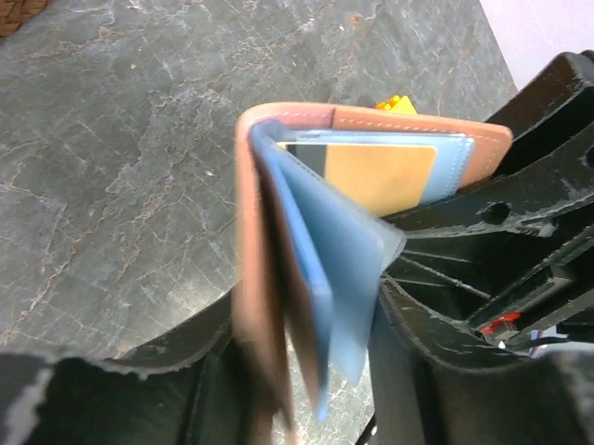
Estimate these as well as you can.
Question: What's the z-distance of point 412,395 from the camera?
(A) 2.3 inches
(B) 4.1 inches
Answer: (A)

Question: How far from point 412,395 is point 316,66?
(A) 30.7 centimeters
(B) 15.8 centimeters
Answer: (A)

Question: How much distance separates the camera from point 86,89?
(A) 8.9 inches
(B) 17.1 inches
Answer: (A)

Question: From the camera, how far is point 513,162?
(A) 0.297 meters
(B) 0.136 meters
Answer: (B)

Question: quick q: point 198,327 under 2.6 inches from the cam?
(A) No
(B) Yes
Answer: (A)

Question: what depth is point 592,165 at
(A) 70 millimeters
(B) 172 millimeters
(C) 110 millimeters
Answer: (C)

